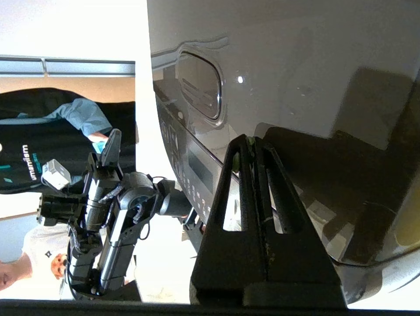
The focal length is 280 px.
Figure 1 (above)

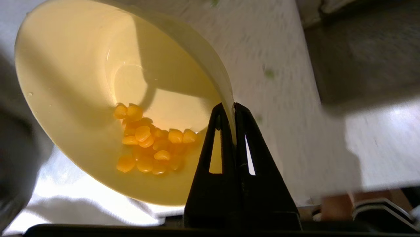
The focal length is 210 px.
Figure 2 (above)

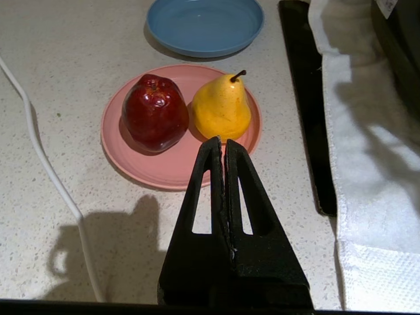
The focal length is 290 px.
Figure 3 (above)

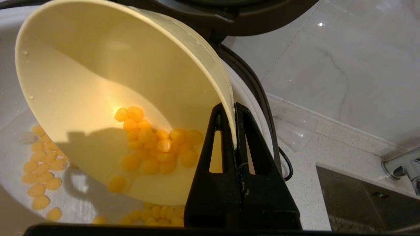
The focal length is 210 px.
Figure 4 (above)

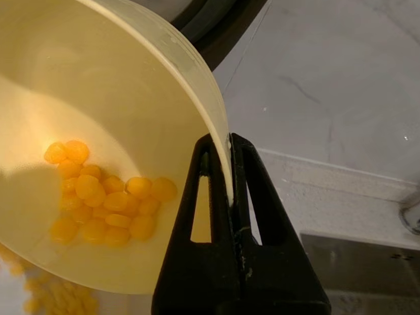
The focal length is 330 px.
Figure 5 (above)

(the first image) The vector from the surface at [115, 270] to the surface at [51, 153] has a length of 718 millimeters.
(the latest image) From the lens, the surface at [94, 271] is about 157 millimeters away.
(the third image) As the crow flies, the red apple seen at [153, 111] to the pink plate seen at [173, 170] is 69 millimeters.
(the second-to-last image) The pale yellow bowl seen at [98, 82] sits 162 millimeters from the camera.
